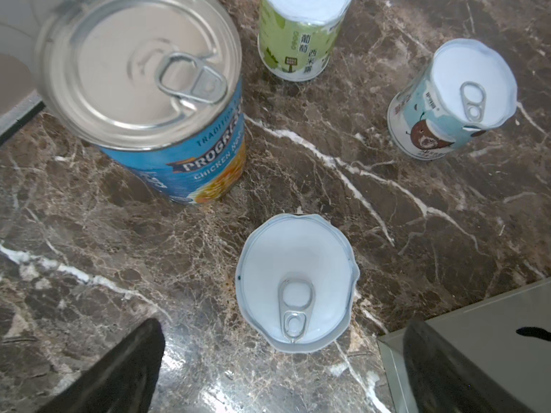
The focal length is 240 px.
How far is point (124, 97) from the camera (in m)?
0.105
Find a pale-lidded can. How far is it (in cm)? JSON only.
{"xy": [302, 6], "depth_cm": 18.5}
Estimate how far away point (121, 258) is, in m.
0.189
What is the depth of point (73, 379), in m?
0.170
